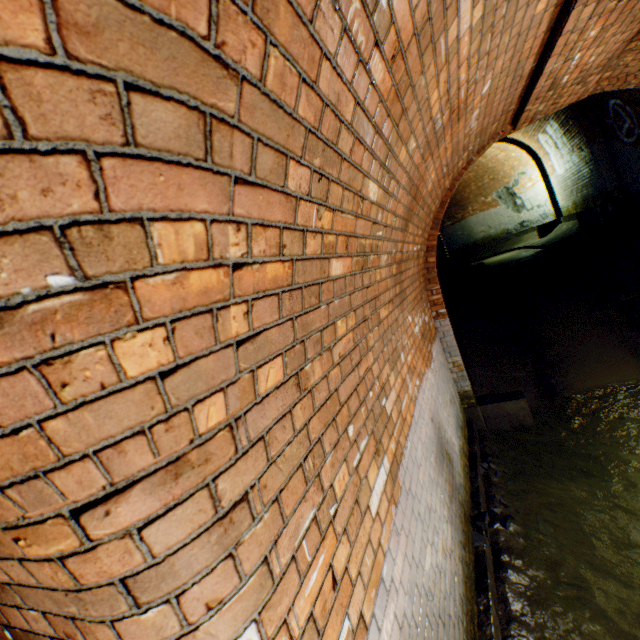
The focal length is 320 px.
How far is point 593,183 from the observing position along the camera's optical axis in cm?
908

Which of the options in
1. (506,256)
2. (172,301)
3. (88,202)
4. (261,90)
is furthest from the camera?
(506,256)

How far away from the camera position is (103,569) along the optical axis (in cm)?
63

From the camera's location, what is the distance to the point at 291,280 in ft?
3.30

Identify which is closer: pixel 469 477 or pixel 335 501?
pixel 335 501

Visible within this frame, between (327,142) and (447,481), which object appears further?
(447,481)

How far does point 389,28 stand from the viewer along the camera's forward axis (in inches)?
43.8

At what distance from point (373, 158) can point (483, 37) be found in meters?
1.32

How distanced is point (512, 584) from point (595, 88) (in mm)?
5789

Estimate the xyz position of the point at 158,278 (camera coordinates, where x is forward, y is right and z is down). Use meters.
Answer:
(0.57, -0.29, -0.07)

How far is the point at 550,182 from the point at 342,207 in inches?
586

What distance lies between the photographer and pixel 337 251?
4.46 ft

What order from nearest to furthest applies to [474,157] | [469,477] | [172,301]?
[172,301] < [469,477] < [474,157]

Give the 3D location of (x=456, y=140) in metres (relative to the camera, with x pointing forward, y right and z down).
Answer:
(3.28, 1.40, -1.84)

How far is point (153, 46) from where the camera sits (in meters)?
0.48

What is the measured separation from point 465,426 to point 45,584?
5.44 metres

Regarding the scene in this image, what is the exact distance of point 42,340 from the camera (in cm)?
48

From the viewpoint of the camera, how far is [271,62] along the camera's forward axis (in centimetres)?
69

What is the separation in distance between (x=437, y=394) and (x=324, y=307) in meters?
3.02

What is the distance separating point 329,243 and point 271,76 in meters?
0.62

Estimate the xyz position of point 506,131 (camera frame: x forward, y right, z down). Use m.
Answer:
(4.52, 2.63, -2.66)

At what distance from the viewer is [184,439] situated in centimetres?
66
